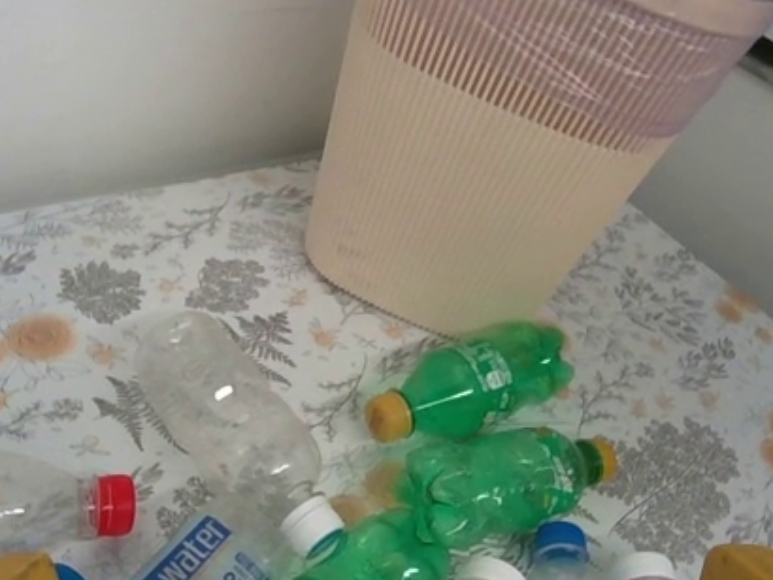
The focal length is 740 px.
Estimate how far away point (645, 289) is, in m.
0.708
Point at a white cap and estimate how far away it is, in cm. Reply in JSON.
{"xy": [498, 573], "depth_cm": 39.1}
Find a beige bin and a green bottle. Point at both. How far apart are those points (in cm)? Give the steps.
Beige bin: pixel (528, 61), depth: about 40.2 cm
Green bottle: pixel (474, 381), depth: about 47.8 cm
Offset across the image: about 18.2 cm
Depth offset = 47.8 - 40.2 = 7.6 cm
Distance = sqrt(offset across the image^2 + depth offset^2) = sqrt(18.2^2 + 7.6^2) = 19.7 cm
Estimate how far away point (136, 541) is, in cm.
40.7
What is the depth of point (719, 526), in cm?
52.0
